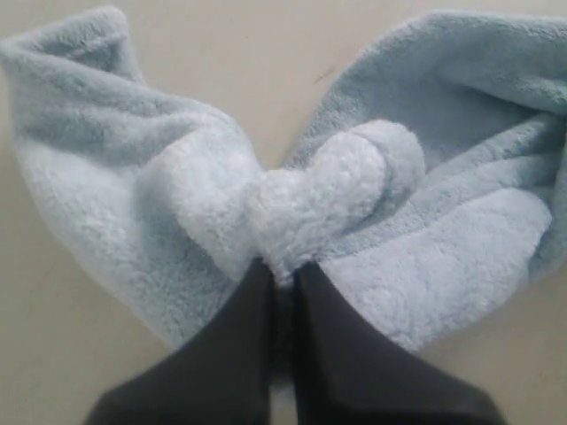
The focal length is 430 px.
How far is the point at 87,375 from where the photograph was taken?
0.816ft

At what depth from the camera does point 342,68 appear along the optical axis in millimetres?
297

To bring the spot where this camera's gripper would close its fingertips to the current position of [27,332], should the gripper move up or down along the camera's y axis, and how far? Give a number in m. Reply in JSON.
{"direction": "down", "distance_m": 0.048}

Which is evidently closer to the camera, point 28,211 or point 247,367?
point 247,367

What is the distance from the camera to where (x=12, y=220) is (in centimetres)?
26.8

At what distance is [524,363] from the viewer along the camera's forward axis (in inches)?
9.92

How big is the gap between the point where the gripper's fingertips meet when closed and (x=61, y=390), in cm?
19.5

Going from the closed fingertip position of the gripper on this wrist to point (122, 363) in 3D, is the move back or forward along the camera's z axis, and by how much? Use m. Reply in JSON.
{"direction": "forward", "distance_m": 0.131}

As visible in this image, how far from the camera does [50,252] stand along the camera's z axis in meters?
0.26

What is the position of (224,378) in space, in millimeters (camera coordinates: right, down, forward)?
(-8, 26, 60)

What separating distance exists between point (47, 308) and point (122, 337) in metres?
0.05

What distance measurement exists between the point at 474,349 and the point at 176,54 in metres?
0.26

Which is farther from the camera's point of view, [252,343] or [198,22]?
[198,22]

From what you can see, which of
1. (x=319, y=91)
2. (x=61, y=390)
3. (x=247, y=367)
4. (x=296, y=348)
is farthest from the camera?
(x=319, y=91)

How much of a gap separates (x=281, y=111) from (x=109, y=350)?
0.18 metres

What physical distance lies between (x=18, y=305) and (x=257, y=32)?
0.23 meters

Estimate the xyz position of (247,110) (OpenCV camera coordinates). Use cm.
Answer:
(-2.3, -5.5, 29.0)

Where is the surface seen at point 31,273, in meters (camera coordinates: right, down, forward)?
(-0.148, 0.047, 0.260)

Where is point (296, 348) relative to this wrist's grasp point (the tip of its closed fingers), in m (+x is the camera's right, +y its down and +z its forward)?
(0.002, 0.005, -0.017)

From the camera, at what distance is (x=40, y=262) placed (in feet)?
0.86

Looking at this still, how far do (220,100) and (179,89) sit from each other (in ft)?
0.09

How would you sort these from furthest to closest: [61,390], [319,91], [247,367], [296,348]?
[319,91], [61,390], [296,348], [247,367]

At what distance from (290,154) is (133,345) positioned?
147mm

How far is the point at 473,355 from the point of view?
252 mm

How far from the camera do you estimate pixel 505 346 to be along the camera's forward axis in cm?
25.3

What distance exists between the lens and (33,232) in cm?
26.6

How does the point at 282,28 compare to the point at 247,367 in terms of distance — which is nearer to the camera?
the point at 247,367
